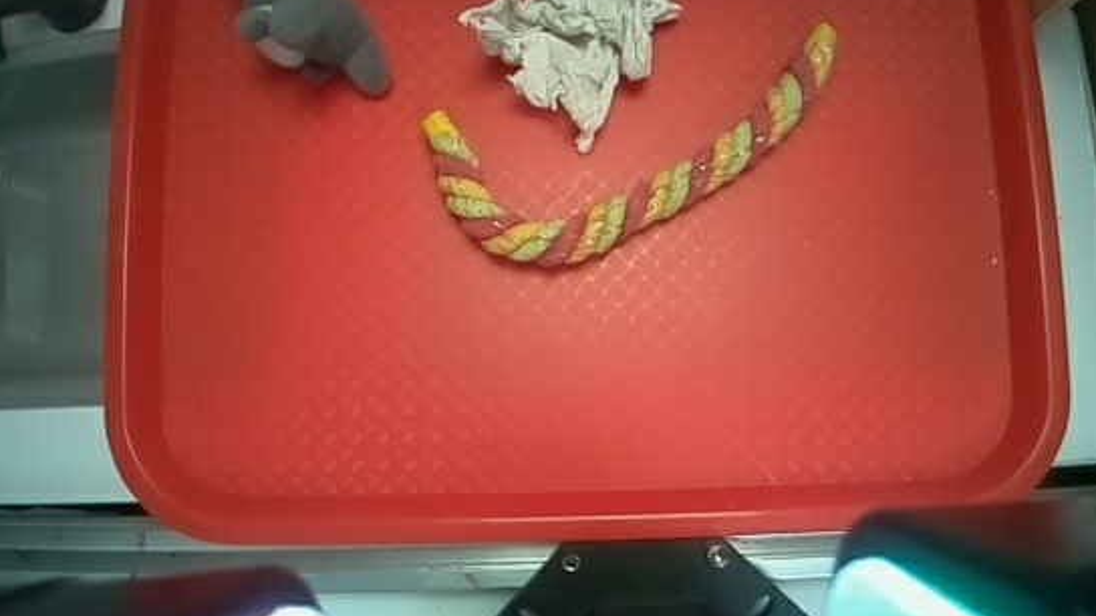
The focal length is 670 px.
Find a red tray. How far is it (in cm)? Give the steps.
Pixel: (589, 427)
Endpoints: (111, 213), (1054, 213)
Size in the image = 1054 - 111 = 943 px
True size ~ 40.5 cm
Distance from the camera = focal length * true size / size in the image = 670 * 40.5 / 943 = 28.8 cm
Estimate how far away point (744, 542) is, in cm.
27.6
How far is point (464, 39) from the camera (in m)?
0.288
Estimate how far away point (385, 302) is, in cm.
28.1
